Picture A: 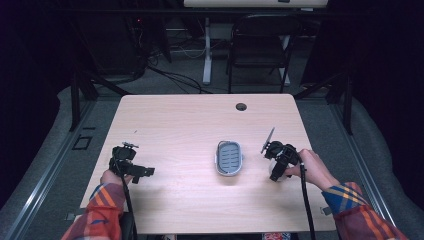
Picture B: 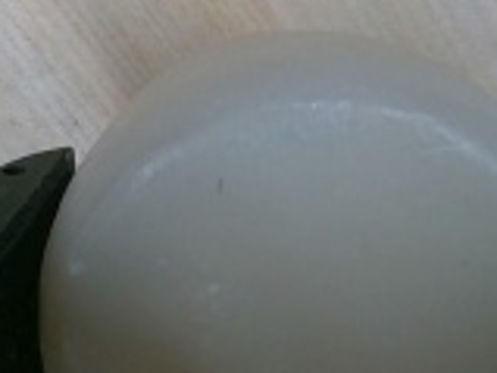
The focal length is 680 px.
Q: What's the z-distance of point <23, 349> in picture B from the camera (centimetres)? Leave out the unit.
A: 7.7
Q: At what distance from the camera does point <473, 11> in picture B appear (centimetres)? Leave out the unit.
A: 14.0
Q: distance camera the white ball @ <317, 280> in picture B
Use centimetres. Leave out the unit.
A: 7.2
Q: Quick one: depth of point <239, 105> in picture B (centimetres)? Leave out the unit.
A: 6.9
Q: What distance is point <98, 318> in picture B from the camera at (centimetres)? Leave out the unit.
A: 7.5
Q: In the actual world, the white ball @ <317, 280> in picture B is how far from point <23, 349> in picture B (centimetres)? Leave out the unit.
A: 3.4
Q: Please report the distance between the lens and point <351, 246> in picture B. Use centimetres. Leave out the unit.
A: 7.2
